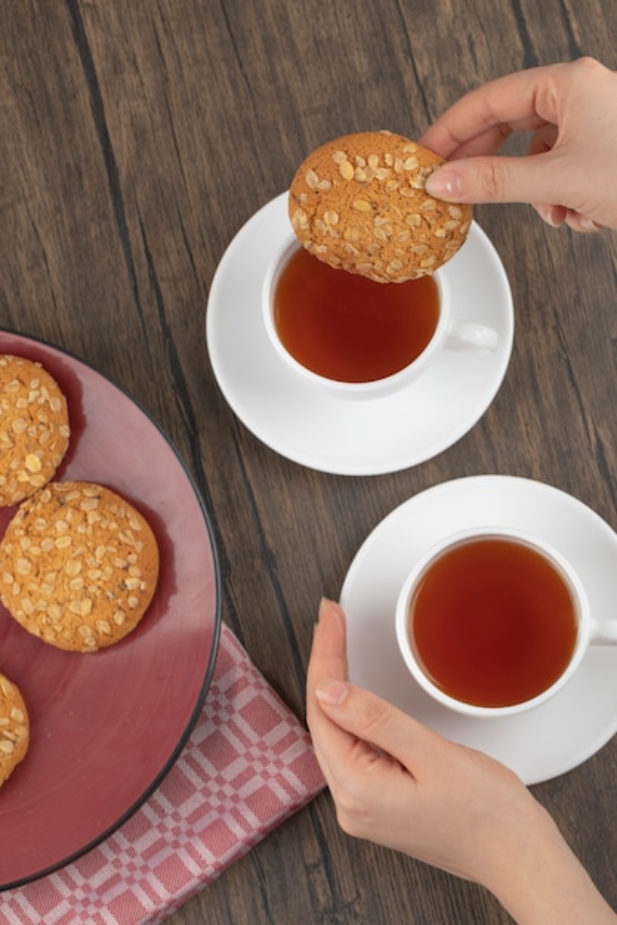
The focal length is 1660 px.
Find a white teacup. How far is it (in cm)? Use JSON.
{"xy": [404, 376], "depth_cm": 74.5}
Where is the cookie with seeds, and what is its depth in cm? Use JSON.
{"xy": [375, 207], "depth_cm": 70.8}
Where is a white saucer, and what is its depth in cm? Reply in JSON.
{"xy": [333, 415], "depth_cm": 78.6}
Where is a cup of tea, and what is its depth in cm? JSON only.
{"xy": [360, 324], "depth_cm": 78.0}
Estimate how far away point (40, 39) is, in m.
0.84
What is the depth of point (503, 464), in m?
0.81
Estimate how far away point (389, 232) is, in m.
0.71
